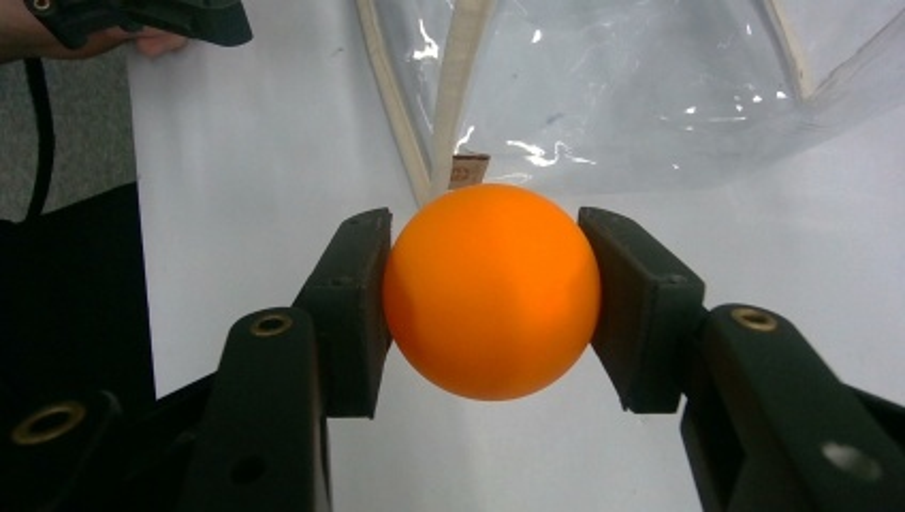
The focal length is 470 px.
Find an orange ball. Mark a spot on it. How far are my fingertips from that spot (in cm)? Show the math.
Where the fingertips would meet: pixel (488, 282), depth ≈ 11.2 cm
Orange ball: pixel (491, 276), depth ≈ 8.4 cm
Forward = object depth - fingertip depth = 8.4 - 11.2 = -2.8 cm
Right of the fingertips ≈ -0.2 cm
Down from the fingertips ≈ -0.3 cm
Straight-line distance = sqrt(forward^2 + right^2 + down^2) = sqrt((-2.8)^2 + (-0.2)^2 + (-0.3)^2) = 2.8 cm
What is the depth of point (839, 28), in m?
0.280
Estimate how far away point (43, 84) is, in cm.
34.3
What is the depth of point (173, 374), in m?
0.249
